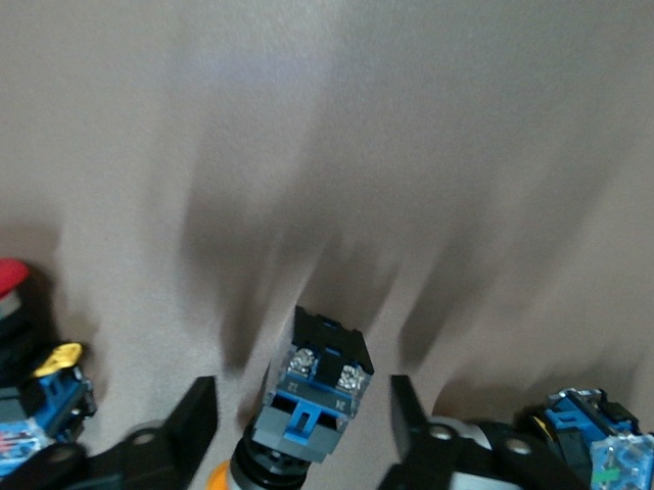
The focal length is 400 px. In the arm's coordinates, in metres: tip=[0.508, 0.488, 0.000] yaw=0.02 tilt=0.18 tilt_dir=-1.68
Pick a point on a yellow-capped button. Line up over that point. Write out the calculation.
Yellow-capped button: pixel (66, 354)
Going straight down, the gripper lands at: (303, 390)
Gap right in the picture ≈ -0.087 m
Gap up in the picture ≈ 0.026 m
Picture right, in the arm's axes = (cos(yaw), sin(yaw)) = (cos(0.02), sin(0.02)) = (1.000, 0.020)
Picture up, in the arm's axes = (-sin(yaw), cos(yaw)) = (-0.020, 1.000)
Move = gap right × picture right + gap up × picture up = -0.087 × (1.000, 0.020) + 0.026 × (-0.020, 1.000) = (-0.088, 0.024) m
Goal = tip + move = (0.508, 0.488) + (-0.088, 0.024) = (0.420, 0.512) m
Length of the move = √((-0.088)² + 0.024²) = 0.091 m
Lined up before the move (within 0.02 m)? 0.091 ≥ 0.02, so no
